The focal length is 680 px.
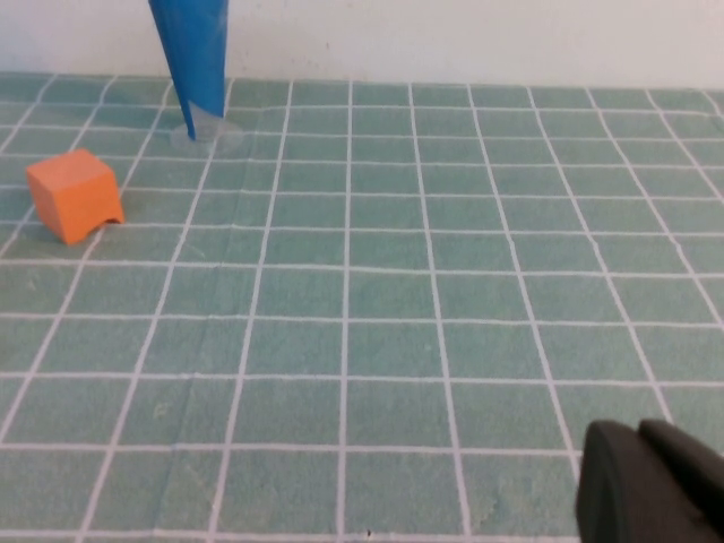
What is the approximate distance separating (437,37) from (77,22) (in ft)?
0.975

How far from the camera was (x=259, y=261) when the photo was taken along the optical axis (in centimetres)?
40.3

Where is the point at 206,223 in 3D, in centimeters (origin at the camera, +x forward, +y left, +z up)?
(43.1, 9.3, 3.6)

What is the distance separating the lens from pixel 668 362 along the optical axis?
352 millimetres

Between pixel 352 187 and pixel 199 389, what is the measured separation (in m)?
0.199

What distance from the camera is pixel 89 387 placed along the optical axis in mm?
325

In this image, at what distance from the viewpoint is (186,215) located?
436 millimetres

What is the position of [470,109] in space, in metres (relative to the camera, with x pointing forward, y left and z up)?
(0.566, -0.096, 0.142)

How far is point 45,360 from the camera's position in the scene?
338 mm

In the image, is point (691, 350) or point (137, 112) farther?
point (137, 112)

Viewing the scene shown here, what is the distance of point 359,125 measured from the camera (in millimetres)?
539

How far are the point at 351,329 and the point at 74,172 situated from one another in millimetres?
186

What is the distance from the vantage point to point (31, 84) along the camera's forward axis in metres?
0.573

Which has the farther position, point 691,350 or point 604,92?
point 604,92

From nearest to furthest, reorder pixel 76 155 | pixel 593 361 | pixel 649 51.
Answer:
pixel 593 361, pixel 76 155, pixel 649 51

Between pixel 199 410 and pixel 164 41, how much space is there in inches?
10.58

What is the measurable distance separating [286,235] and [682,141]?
32.5 cm

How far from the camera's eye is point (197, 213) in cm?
43.9

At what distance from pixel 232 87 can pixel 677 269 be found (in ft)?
1.231

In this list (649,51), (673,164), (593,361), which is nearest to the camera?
(593,361)

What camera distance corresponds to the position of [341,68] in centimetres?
59.2

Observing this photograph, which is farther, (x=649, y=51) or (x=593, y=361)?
(x=649, y=51)

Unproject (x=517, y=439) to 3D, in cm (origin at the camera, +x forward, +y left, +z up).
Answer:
(31.1, -7.4, -7.2)
